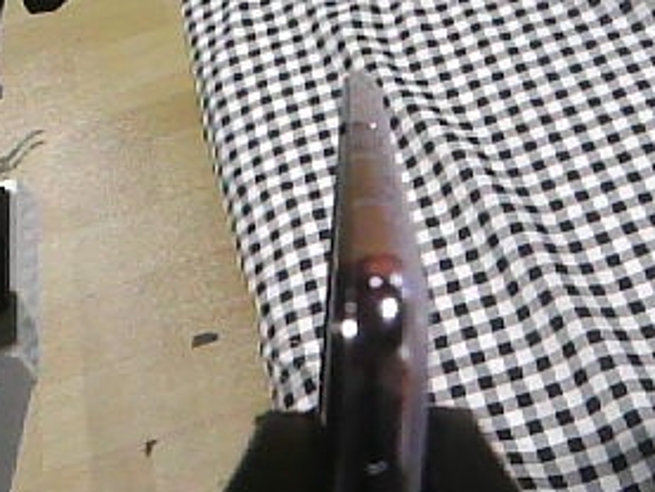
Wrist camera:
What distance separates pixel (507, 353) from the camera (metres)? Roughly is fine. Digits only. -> 0.79
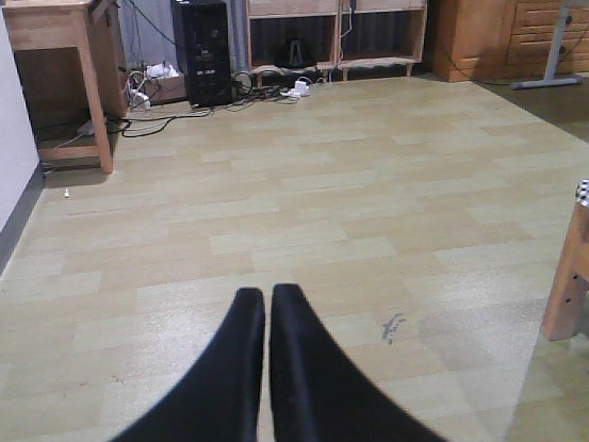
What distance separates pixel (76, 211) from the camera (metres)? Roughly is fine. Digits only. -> 2.00
